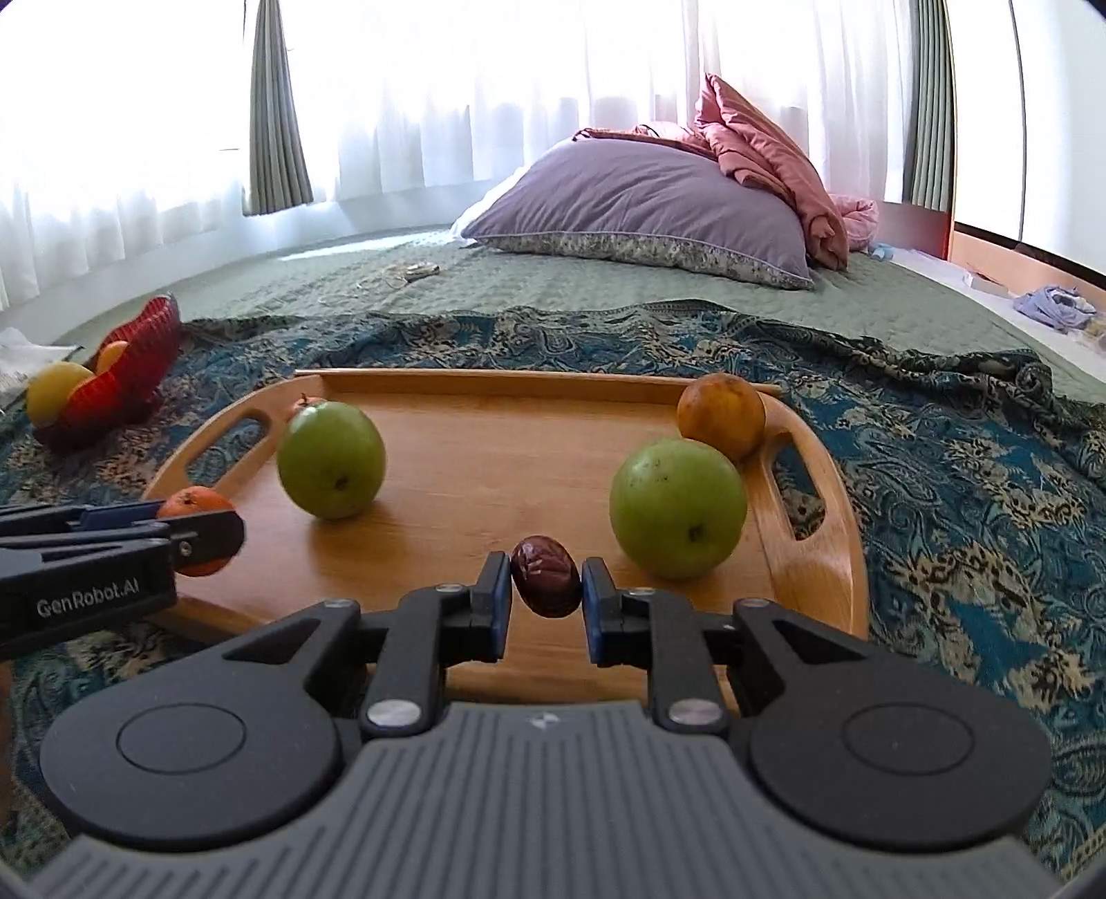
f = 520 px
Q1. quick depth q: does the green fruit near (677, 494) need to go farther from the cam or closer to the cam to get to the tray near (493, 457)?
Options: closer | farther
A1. farther

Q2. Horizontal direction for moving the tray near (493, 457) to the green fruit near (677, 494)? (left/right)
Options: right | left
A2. right

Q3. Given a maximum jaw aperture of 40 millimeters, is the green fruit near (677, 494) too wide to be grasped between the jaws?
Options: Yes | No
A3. Yes

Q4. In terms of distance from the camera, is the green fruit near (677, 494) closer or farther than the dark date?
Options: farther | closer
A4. farther

